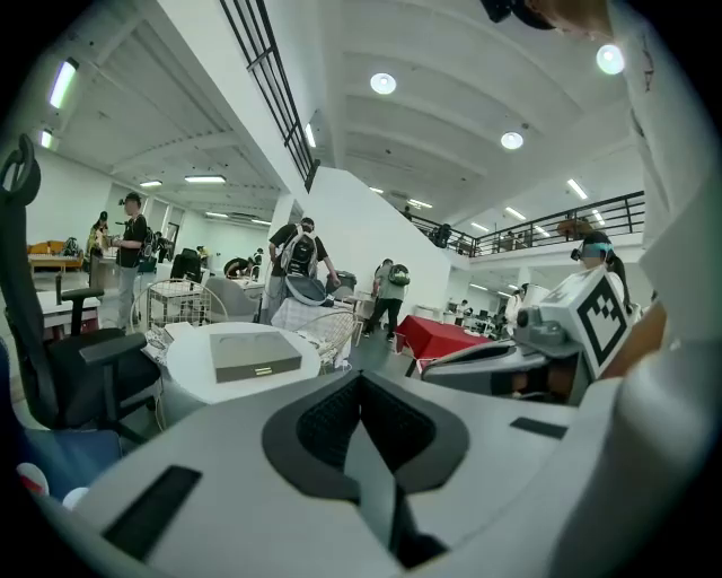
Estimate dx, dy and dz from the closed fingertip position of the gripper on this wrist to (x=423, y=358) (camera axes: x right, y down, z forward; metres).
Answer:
(0.377, 0.366, 0.836)

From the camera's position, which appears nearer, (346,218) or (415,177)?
(346,218)

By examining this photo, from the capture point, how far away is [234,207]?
471.9cm

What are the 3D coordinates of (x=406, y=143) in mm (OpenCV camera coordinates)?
(1623, -4951, 4706)

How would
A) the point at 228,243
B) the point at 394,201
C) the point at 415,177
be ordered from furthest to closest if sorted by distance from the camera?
the point at 394,201, the point at 415,177, the point at 228,243

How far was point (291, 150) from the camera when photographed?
2649mm

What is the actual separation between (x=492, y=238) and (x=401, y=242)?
4.096 m

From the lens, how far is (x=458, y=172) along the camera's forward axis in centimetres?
521.0

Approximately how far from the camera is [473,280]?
7006mm

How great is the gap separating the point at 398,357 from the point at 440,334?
1.644 m

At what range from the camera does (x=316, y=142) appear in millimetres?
5072

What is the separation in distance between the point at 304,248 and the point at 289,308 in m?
0.615

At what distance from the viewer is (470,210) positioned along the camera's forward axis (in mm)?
6090

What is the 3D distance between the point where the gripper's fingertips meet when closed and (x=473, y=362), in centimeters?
8.9

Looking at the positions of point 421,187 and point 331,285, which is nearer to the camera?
point 331,285

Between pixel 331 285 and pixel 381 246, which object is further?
pixel 381 246

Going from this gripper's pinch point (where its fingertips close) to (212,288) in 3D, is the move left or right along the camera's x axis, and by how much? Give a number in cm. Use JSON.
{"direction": "left", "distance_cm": 100.0}

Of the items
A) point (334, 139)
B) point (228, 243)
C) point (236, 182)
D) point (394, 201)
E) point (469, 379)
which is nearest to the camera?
point (469, 379)

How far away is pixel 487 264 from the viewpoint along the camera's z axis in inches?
194.21

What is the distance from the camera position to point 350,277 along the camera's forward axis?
3311mm

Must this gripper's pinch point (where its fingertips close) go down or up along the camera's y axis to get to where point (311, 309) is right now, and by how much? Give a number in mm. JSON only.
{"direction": "down", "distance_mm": 136}

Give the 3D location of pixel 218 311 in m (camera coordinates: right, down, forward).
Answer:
(-1.009, 0.162, 1.017)

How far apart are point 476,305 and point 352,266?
688.2cm

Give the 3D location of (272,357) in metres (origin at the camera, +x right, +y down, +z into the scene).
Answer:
(-0.237, 0.188, 0.420)

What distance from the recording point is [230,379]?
32.4cm

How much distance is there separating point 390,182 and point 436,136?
3.084 meters

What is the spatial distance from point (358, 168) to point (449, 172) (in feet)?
12.345
